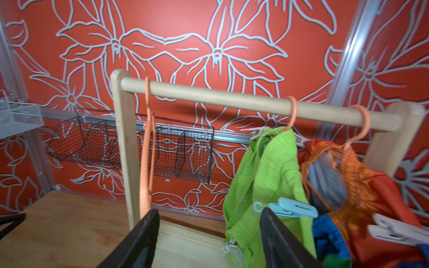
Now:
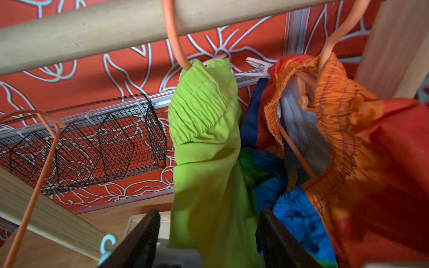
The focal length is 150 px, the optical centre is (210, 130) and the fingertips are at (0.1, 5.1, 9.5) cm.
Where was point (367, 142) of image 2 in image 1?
[367, 187]
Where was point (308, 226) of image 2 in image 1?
[332, 238]
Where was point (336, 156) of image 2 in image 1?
[350, 195]
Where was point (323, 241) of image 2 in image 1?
[342, 246]
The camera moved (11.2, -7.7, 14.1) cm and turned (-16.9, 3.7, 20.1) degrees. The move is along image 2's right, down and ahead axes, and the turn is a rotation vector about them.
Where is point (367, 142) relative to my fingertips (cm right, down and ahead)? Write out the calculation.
Match in image 1: (367, 187)
Lens distortion: small, but non-square pixels can throw off triangulation
Depth by eye ≈ 10.7 cm
Right of the camera = (x - centre x) * depth / focal length = (367 - 210) * 10.7 / 150 = 11.2 cm
Down from the camera = (y - centre y) * depth / focal length = (142 - 130) * 10.7 / 150 = 0.9 cm
From the fingertips = (right, down, depth) - fingertips = (11.2, 0.9, 10.7) - (0.1, 5.1, 9.5) = (11.1, -4.2, 1.2) cm
If I closed now, would that point be between the fingertips? no
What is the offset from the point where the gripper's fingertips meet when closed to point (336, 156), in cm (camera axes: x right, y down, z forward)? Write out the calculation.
Match in image 1: (350, 195)
Lens distortion: small, but non-square pixels can throw off triangulation
Depth by eye ≈ 13.1 cm
Right of the camera ≈ 11.1 cm
Down from the camera ≈ 2.1 cm
From the fingertips = (right, down, depth) - fingertips = (11.1, 2.1, 13.1) - (0.1, 5.1, 9.5) = (11.0, -3.0, 3.6) cm
If I closed now, would that point be between the fingertips? no
